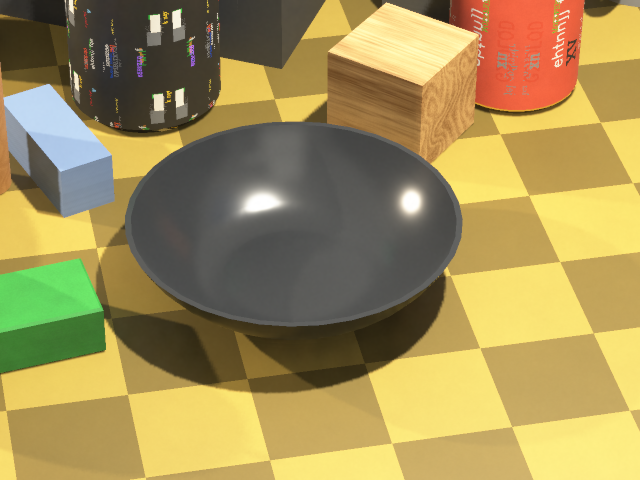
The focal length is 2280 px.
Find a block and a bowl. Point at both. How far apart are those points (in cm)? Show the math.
Block: at (58, 151), depth ≈ 118.9 cm
Bowl: at (293, 228), depth ≈ 118.1 cm
Difference in the image plane ≈ 12.9 cm
Depth difference = 118.9 − 118.1 = 0.8 cm
Straight-line distance = √(difference in the image plane² + depth difference²) = √(12.9² + 0.8²) = 12.9 cm
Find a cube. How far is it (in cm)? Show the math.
Location: (404, 80)
Edges: (383, 136), (425, 16)
Size in pixels = √((425 − 383)² + (136 − 16)²) = 127 px
Physical size ≈ 7.2 cm
Distance = focal length × physical size ÷ size in pixels = 2280 × 7.2 ÷ 127 = 129.3 cm
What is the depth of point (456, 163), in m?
1.234
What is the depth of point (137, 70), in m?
1.223
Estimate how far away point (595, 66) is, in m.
1.310
